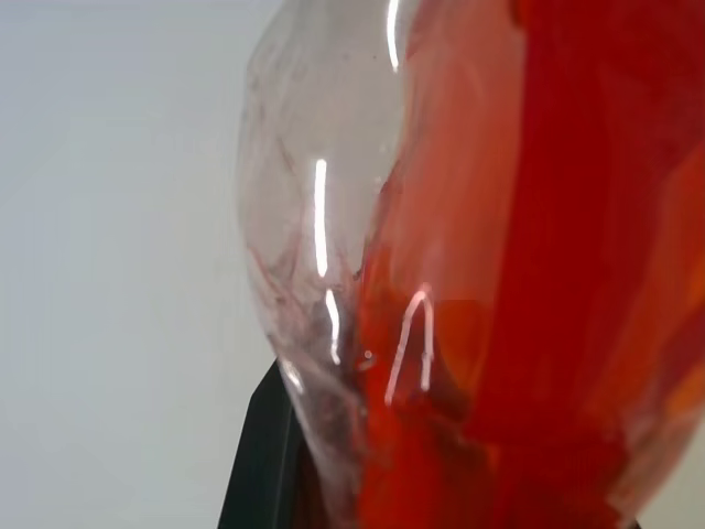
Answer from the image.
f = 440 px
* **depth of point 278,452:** 2.5 inches
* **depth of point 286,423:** 2.7 inches
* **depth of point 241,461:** 2.5 inches
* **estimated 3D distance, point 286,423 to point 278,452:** 0.2 inches
